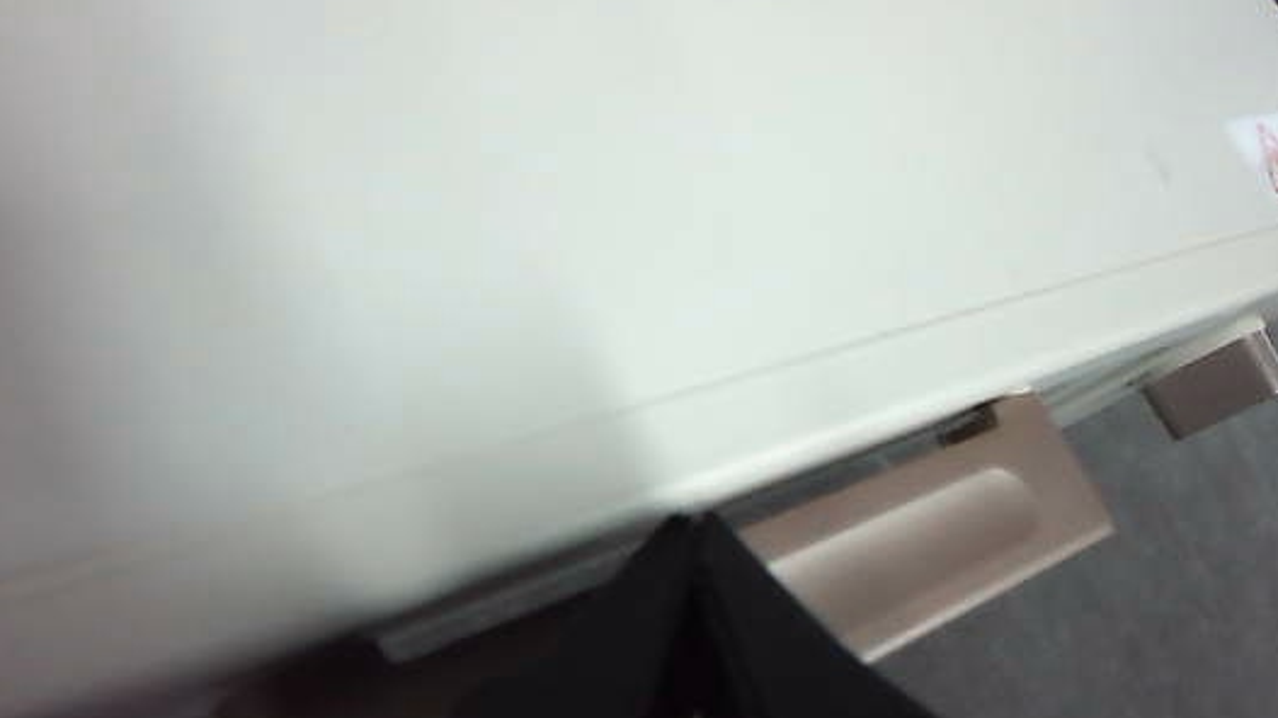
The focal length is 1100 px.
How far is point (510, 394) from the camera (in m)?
0.126
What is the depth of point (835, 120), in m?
0.170
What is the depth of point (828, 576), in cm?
15.7
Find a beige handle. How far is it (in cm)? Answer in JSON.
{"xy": [942, 522], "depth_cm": 17.1}
